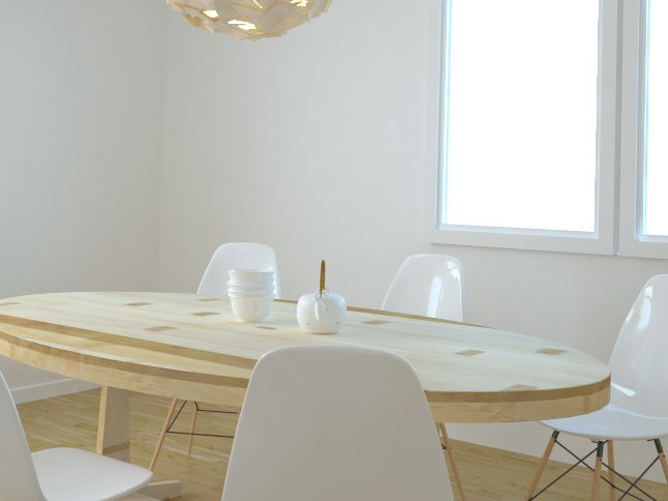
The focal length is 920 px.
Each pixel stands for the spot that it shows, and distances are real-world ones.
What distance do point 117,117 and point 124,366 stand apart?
126 inches

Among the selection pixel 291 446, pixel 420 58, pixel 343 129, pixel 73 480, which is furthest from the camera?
pixel 343 129

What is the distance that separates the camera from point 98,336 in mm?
2577

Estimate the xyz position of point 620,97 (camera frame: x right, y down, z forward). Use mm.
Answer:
(1203, -636, 3749)

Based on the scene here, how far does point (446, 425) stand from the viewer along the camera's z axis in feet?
14.2

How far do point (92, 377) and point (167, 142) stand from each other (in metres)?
3.30

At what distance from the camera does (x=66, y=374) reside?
238 centimetres

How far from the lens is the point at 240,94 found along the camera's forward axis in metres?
5.08

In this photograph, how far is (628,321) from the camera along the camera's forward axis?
3.03 meters

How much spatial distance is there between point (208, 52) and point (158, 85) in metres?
0.40

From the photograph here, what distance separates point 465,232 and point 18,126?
235 centimetres

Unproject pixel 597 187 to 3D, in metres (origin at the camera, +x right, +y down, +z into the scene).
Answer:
(1.11, -0.26, 3.80)

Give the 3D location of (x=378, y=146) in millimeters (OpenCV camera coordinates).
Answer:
(223, -515, 4512)

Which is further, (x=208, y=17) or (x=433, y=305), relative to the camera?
(x=433, y=305)

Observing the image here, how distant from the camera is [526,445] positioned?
13.4 ft

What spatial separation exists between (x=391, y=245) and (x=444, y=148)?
56cm

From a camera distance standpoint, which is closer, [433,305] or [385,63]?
[433,305]

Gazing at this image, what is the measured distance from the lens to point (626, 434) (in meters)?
2.71

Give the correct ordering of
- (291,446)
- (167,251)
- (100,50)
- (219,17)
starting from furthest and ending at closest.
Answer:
(167,251)
(100,50)
(219,17)
(291,446)

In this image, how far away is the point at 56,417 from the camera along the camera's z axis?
4.59 m

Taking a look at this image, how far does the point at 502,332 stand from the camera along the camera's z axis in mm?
2789

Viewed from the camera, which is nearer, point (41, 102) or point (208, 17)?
point (208, 17)

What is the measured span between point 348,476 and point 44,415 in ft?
11.2
